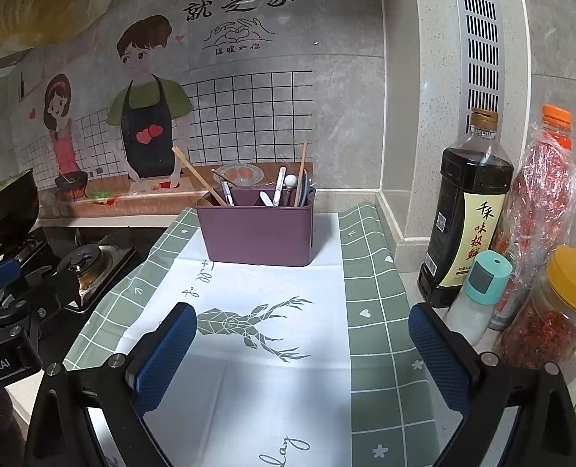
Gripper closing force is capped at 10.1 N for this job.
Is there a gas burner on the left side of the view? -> Yes, partly in view
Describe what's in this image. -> A kitchen counter with a white and green patterned mat, a dark purple bin of utensils at the back, bottles and jars on the right, a gas burner on the left, and black gripper parts in the foreground.
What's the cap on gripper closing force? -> 10.1 N
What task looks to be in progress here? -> Unclear, maybe a kitchen utensil handling task
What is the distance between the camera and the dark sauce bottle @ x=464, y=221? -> 242 millimeters
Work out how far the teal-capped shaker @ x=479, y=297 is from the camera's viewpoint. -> 215 millimeters
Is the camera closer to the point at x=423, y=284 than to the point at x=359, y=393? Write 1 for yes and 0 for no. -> 0
